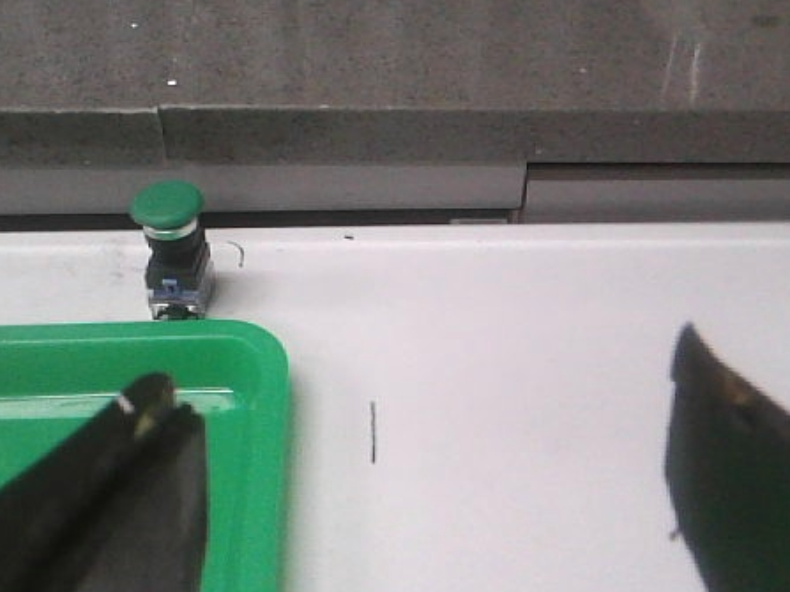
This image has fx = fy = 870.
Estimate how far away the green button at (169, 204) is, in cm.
45.3
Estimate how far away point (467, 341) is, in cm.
49.6
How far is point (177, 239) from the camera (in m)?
0.475
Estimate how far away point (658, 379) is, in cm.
47.7
